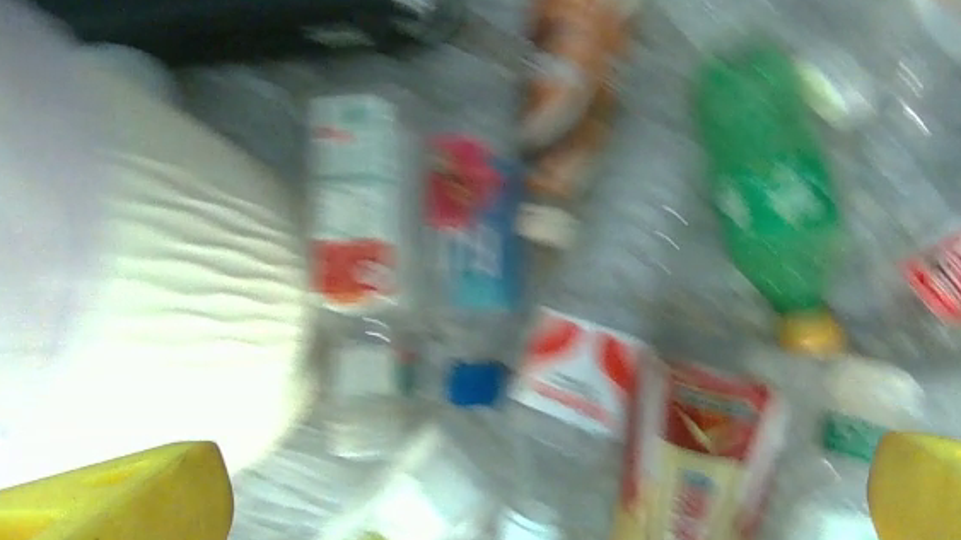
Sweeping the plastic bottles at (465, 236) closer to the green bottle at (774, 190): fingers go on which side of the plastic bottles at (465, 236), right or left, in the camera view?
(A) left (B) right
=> A
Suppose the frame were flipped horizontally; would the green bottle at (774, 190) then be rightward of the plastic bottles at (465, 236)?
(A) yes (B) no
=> B
